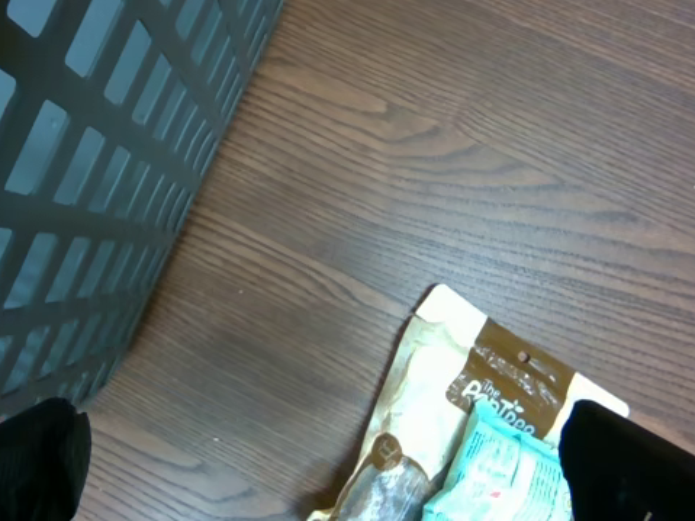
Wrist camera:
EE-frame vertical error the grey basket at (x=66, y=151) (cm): 4 up
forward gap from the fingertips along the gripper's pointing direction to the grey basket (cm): 8
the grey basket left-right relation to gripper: left
